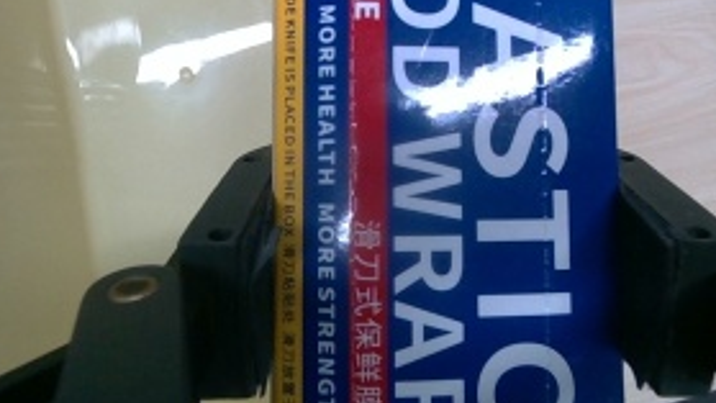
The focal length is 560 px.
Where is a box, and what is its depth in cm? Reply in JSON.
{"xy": [445, 142], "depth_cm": 8.6}
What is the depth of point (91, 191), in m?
0.330
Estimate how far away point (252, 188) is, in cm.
8.3
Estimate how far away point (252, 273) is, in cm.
7.4
